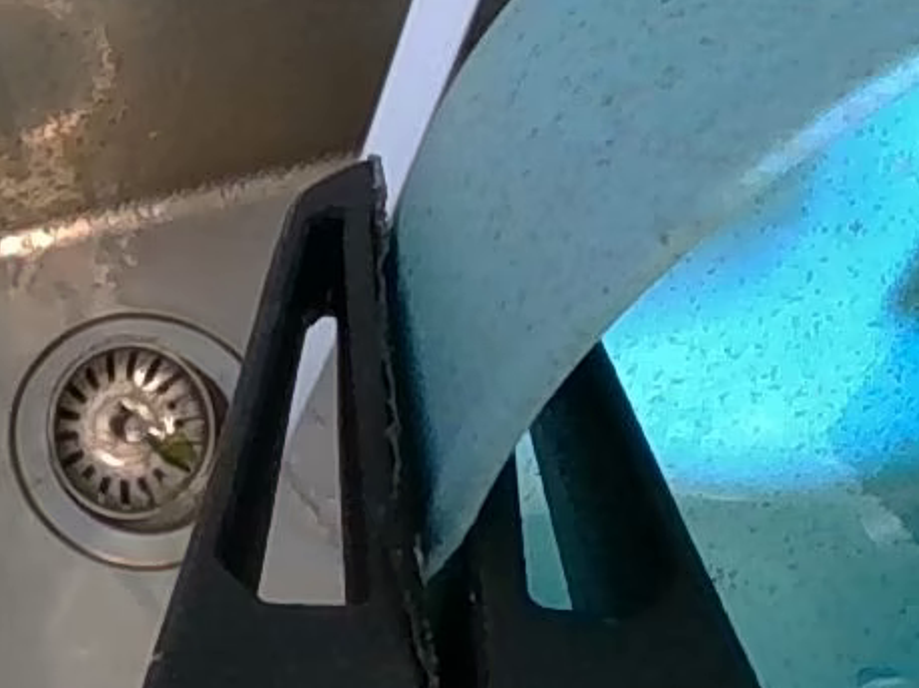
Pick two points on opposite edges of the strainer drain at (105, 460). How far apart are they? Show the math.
Real span ≈ 10.4 cm
Opposite edges: (82, 548), (145, 315)
Apparent span = √((145 − 82)² + (548 − 315)²) = 241 px
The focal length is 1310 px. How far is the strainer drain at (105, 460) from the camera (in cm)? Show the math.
Distance from the camera = focal length × real span ÷ apparent span = 1310 × 10.4 ÷ 241 = 56.5 cm
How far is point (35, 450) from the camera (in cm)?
53.6
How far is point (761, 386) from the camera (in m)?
0.17
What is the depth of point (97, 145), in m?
0.53
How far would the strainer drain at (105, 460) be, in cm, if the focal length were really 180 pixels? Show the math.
Distance from the camera = focal length × real span ÷ apparent span = 180 × 10.4 ÷ 241 = 7.8 cm
